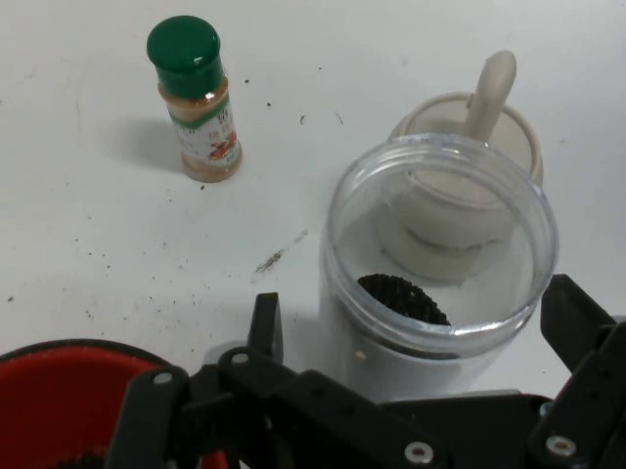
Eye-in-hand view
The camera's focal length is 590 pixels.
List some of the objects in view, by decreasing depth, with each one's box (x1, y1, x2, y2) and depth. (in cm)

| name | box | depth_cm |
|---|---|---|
| spice bottle | [147, 16, 242, 183] | 29.3 |
| red bowl | [0, 340, 166, 469] | 27.6 |
| beige pestle | [461, 51, 516, 142] | 24.0 |

